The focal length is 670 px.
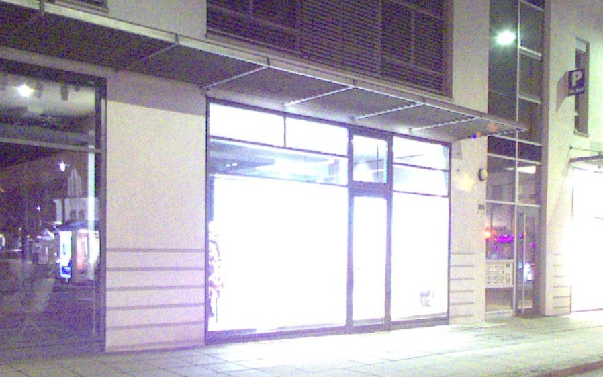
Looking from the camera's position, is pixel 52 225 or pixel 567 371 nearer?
pixel 567 371

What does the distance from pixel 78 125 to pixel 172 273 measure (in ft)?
12.4

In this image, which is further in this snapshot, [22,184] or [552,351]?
[22,184]

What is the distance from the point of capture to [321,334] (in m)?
10.9

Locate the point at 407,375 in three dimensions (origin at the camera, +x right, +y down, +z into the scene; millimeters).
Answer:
(1231, 2093, 7736)

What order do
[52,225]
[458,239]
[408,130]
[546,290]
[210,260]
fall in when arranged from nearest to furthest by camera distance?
1. [210,260]
2. [52,225]
3. [408,130]
4. [458,239]
5. [546,290]

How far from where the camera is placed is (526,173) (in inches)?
673

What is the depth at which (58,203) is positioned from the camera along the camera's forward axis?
11622 millimetres

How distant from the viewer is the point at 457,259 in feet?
45.5

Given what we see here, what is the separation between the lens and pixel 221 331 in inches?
380

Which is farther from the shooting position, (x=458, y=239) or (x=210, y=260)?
(x=458, y=239)

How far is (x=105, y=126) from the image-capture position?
8561mm

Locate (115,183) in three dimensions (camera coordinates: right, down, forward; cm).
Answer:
(-245, -6, 864)

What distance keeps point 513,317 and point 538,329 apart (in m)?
1.85

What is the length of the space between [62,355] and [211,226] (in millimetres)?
3219

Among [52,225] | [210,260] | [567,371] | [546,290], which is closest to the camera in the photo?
[567,371]

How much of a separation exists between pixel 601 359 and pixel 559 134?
8298mm

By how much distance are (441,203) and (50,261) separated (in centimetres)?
785

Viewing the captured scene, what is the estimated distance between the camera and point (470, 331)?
12.1m

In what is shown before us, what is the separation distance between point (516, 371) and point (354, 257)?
4.55 metres

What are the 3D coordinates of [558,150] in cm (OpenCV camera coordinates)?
(611, -84, 1684)

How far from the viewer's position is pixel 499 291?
17.3 m

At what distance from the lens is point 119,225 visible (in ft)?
28.3
